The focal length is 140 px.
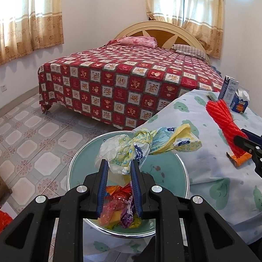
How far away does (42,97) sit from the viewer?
3.733ft

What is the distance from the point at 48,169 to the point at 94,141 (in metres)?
0.802

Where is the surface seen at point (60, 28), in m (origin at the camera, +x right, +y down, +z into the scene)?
(-1.111, -1.721, 1.528)

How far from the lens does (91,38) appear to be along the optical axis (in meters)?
2.374

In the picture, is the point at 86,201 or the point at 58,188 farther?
the point at 58,188

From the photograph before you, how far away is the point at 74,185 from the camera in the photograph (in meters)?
0.209

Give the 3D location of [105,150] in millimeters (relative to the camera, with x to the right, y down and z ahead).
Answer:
(-27, 20, 142)

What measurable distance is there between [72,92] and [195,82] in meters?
0.903

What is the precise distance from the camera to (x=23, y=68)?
132.8 centimetres

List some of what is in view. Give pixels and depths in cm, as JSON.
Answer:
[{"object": "basin", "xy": [173, 170], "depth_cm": 27.1}, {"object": "knotted plastic bag", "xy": [149, 144], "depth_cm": 15.1}]

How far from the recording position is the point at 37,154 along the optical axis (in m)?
0.900

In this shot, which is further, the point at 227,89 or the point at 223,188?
the point at 227,89

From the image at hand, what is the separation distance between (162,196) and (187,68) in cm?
107.8

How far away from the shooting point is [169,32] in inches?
76.53

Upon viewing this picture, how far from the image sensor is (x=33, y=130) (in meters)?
1.108

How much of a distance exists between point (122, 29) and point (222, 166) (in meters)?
2.940

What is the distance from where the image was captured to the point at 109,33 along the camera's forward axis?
232.1cm

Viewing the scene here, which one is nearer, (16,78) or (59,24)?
(16,78)
